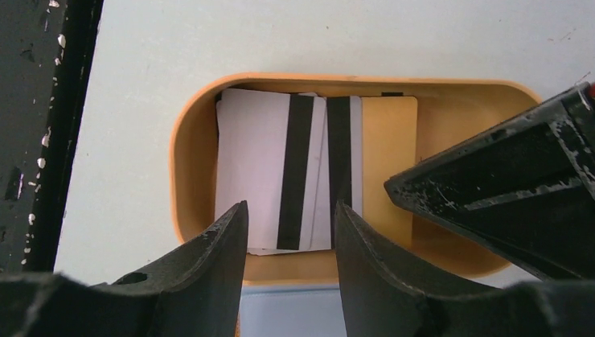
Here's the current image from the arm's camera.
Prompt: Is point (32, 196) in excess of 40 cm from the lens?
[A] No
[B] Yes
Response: [A] No

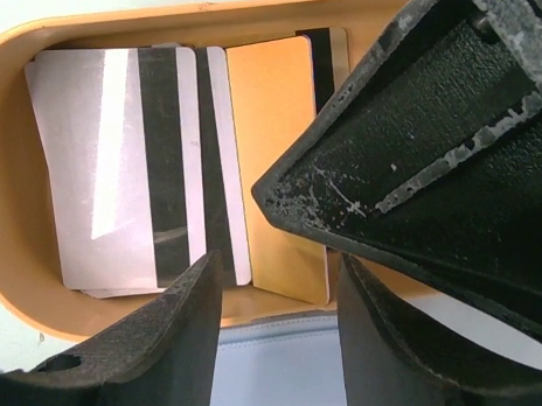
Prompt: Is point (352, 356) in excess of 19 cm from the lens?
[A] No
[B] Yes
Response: [A] No

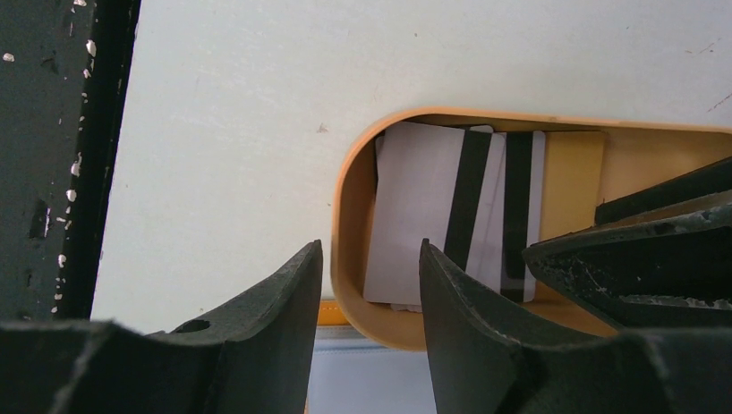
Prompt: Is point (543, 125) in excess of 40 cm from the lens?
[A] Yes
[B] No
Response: [B] No

